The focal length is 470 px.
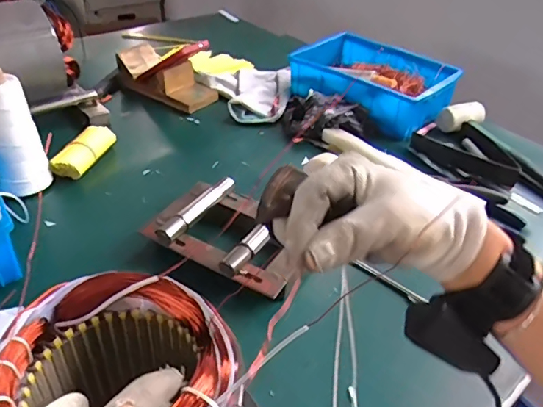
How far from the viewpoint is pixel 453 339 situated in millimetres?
330

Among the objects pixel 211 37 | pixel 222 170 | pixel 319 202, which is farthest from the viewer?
pixel 211 37

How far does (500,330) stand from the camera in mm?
331

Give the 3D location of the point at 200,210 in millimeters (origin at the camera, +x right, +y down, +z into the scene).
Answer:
(-90, 9, 602)

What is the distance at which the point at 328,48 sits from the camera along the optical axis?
1061mm

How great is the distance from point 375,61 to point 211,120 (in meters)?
0.37

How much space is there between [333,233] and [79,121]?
71.8cm

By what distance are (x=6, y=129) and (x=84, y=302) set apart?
0.41 meters

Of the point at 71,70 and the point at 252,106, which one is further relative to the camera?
the point at 252,106

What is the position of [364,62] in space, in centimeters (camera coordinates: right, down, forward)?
(19.6, -30.0, 100.0)

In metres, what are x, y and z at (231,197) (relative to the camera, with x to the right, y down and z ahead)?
(-0.055, -0.008, 0.651)

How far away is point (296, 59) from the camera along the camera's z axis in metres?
0.95

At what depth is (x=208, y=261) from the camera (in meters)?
0.54

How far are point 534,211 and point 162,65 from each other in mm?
687

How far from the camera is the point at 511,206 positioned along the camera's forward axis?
69.2cm

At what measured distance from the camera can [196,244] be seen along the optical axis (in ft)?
1.86

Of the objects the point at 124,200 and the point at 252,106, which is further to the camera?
the point at 252,106

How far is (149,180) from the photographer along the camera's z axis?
721 millimetres

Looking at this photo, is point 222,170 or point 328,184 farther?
point 222,170

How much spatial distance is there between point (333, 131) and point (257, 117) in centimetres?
15.1

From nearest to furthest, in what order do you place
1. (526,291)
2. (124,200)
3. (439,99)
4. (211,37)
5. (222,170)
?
(526,291) → (124,200) → (222,170) → (439,99) → (211,37)

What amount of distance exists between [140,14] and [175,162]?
2.20 meters

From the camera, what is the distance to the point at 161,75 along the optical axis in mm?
908
